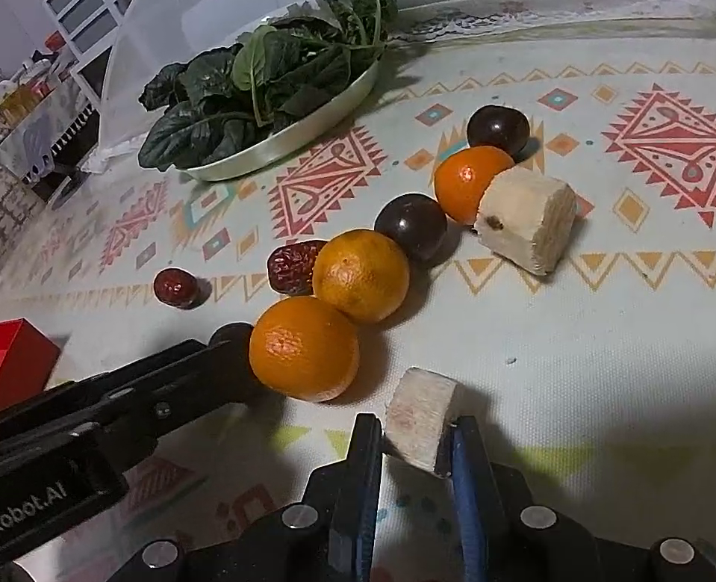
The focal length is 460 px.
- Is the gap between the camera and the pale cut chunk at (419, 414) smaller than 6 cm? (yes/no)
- no
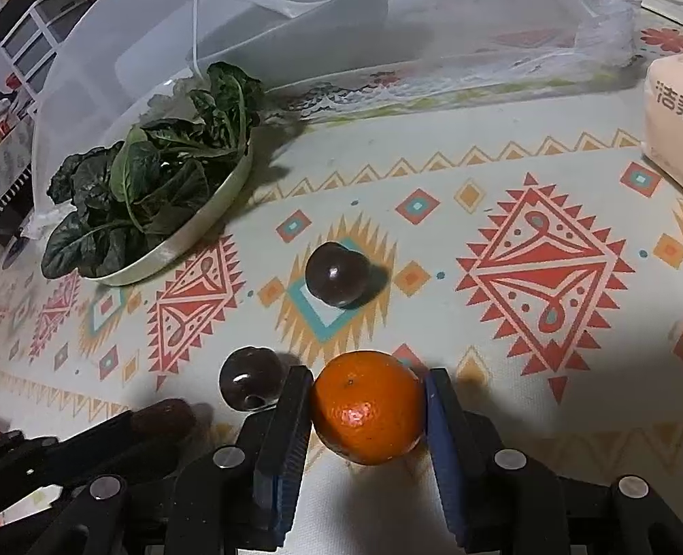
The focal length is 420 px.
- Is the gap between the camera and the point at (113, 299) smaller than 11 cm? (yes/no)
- no
